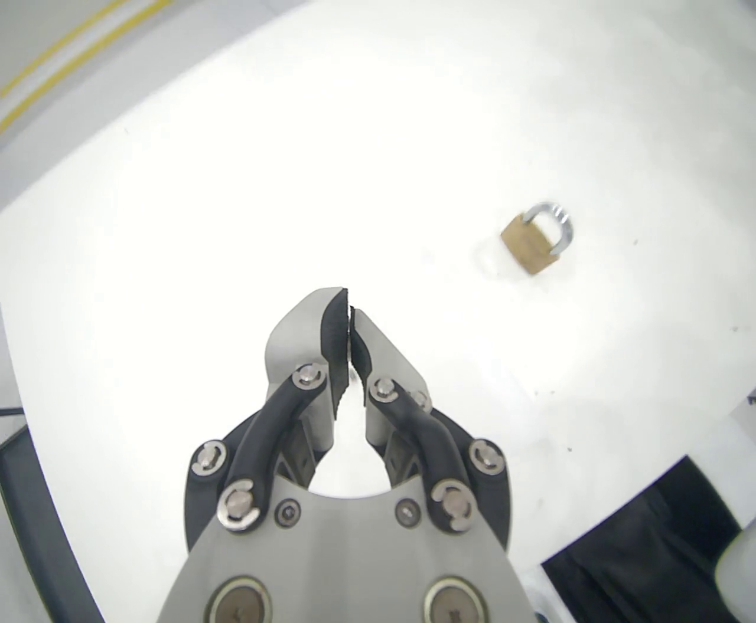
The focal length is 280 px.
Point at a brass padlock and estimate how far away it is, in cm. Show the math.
Pixel: (523, 239)
Opposite edges: (524, 213), (557, 258)
Size in pixels = sqrt((557 - 524)^2 + (258 - 213)^2) = 56 px
Physical size ≈ 4.0 cm
Depth = focal length * physical size / size in pixels = 280 * 4.0 / 56 = 20.0 cm
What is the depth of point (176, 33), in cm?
110.1
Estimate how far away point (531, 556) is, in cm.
19.5
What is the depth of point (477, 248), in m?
0.24
